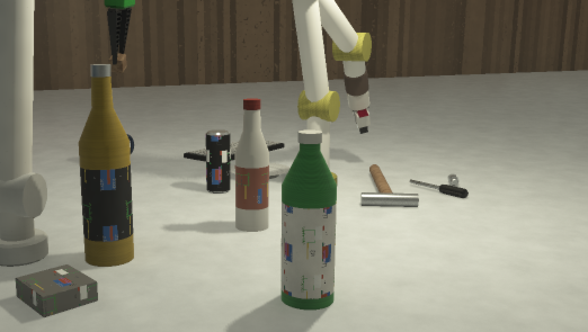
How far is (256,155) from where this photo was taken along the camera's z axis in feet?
3.56

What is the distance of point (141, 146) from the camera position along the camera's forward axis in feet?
6.24

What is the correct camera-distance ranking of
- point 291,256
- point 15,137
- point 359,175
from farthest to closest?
point 359,175, point 15,137, point 291,256

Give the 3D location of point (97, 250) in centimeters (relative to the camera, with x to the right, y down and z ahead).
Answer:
(-29.5, 12.7, 92.5)

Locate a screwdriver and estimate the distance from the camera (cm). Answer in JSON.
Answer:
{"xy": [445, 189], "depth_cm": 138.5}

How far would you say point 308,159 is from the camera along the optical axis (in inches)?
30.90

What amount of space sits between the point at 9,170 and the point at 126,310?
0.30 m

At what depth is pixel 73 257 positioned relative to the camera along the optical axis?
96.6cm

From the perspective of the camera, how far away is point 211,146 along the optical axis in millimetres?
1342

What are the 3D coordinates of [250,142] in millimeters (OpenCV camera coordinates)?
(-75, -41, 1086)

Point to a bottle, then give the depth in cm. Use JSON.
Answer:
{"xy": [251, 172], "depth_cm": 108.9}

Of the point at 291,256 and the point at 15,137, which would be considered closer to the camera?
the point at 291,256

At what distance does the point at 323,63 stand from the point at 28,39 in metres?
0.61

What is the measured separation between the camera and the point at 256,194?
1.10m

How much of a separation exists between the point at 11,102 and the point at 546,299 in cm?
79.7

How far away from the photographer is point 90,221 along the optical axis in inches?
36.15

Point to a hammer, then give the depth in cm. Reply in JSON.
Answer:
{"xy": [386, 194], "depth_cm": 128.5}

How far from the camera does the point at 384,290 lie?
0.88 metres

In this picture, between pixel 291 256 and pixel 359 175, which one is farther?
pixel 359 175

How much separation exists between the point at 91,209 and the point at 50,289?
0.17 metres
